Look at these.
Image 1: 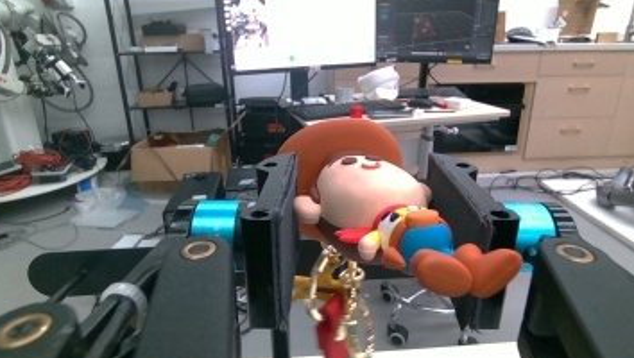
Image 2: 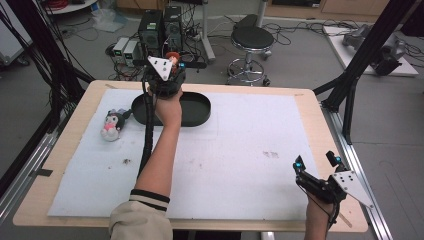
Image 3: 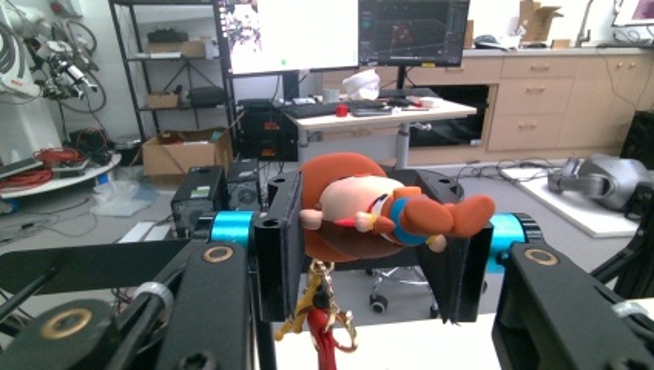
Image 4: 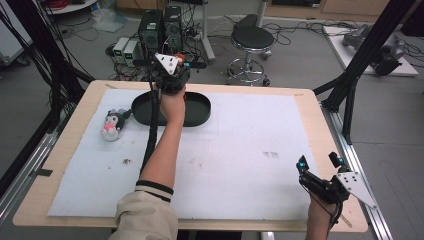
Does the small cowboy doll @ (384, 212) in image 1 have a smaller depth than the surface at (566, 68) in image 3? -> yes
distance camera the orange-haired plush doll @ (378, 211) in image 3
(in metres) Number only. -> 0.09
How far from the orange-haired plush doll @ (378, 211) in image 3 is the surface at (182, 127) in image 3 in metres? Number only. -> 3.14
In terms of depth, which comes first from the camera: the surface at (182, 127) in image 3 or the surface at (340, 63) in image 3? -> surface at (340, 63) in image 3
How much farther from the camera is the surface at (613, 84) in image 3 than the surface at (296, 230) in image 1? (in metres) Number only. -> 2.36
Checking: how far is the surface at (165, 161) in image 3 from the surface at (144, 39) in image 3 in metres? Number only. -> 1.14
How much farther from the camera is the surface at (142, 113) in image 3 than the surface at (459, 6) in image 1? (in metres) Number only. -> 1.15
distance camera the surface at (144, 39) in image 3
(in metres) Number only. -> 2.64
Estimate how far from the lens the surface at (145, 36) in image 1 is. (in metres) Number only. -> 2.66
